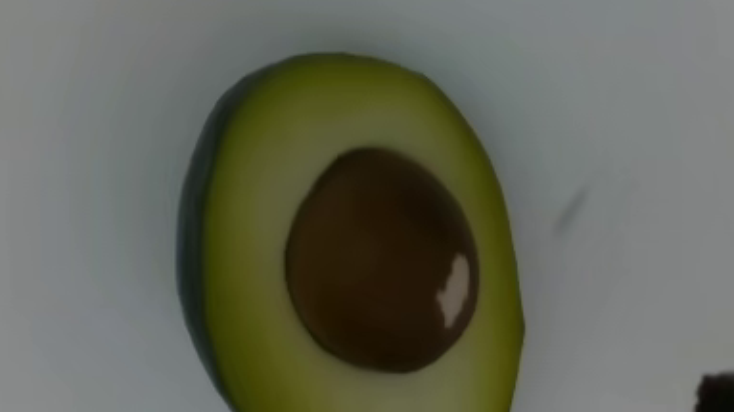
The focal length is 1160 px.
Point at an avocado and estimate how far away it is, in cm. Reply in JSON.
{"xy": [355, 282], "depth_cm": 19.6}
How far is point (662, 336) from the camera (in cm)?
25.4
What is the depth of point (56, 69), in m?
0.231
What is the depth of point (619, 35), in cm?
24.8
